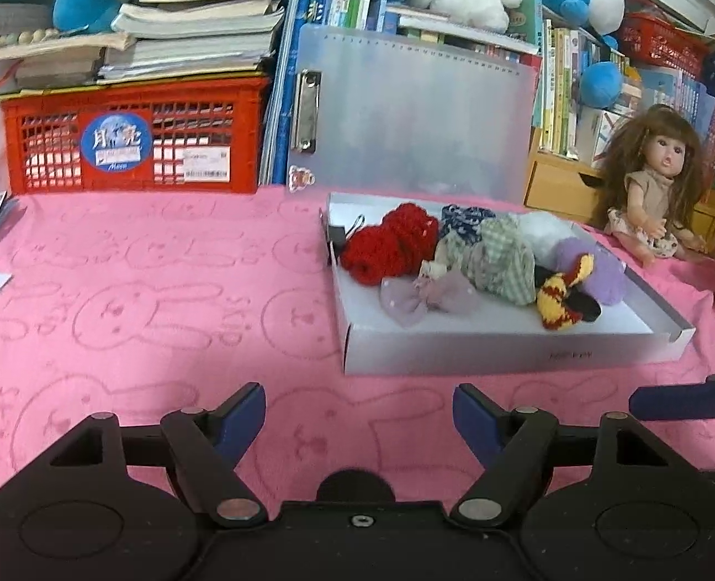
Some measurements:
The depth offset of the surface at (424, 230) relative to the surface at (93, 482) is 26.0cm.
Measured from the camera, the surface at (453, 264) sits behind the surface at (322, 470) by 14.8cm.
Comparing the surface at (130, 100) and the surface at (672, 336), the more distant object is the surface at (130, 100).
The camera sees the surface at (457, 346) at a depth of 22.7cm.
The surface at (322, 470) and the surface at (424, 230) are 20.4cm apart.
